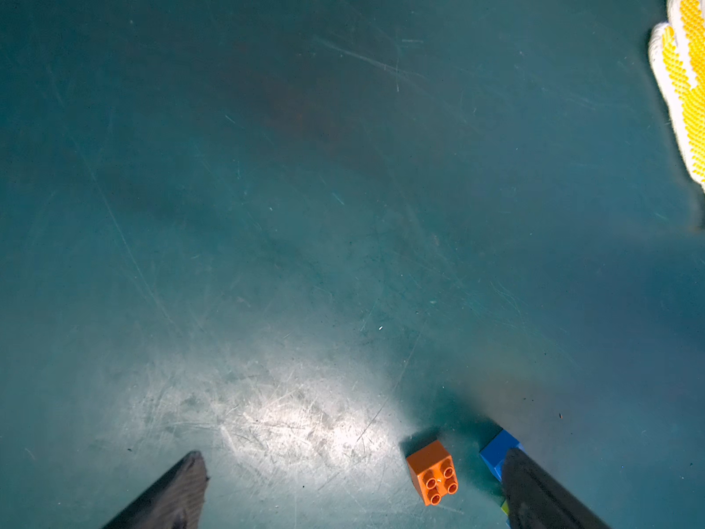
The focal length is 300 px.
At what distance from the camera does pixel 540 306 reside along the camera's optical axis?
0.255 meters

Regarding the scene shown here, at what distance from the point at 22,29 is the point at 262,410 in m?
0.218

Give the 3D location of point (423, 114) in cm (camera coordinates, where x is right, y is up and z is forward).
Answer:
(4.7, 9.2, 19.9)

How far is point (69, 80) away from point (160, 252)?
3.29 inches

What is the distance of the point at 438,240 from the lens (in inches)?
8.50

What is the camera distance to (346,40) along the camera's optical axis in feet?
0.586

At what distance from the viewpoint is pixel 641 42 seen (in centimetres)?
24.2

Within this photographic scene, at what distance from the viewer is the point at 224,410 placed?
0.619 feet

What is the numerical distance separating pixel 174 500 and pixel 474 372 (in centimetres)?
22.9

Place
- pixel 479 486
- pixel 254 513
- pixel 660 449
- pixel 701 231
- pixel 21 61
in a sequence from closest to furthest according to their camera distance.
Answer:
1. pixel 21 61
2. pixel 254 513
3. pixel 479 486
4. pixel 701 231
5. pixel 660 449

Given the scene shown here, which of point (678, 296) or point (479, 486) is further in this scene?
point (678, 296)

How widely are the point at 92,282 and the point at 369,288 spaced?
15.8 cm

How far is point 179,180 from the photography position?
0.538 feet

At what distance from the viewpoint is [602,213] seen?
260mm

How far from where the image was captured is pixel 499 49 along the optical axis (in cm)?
20.8

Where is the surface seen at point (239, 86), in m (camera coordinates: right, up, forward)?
(-0.062, 0.090, 0.166)

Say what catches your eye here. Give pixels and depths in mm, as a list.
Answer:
- orange brick [433, 471]: 225 mm

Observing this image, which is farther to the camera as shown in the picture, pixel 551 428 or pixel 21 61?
pixel 551 428
